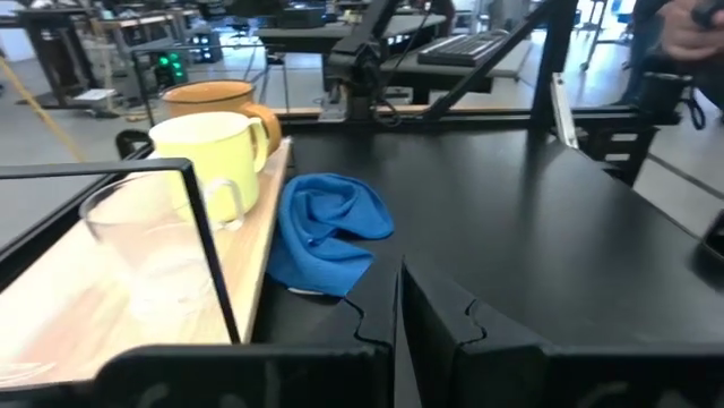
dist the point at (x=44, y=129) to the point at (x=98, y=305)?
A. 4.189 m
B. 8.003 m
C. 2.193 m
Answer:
A. 4.189 m
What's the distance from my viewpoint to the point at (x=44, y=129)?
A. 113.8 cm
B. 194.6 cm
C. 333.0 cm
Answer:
C. 333.0 cm
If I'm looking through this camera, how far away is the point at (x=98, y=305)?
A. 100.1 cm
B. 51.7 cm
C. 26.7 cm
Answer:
C. 26.7 cm
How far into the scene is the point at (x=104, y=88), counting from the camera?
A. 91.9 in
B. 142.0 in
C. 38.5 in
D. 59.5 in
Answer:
B. 142.0 in
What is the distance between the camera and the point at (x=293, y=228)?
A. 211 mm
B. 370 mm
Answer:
B. 370 mm
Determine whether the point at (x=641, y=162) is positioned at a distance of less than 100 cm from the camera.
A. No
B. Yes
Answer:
B. Yes
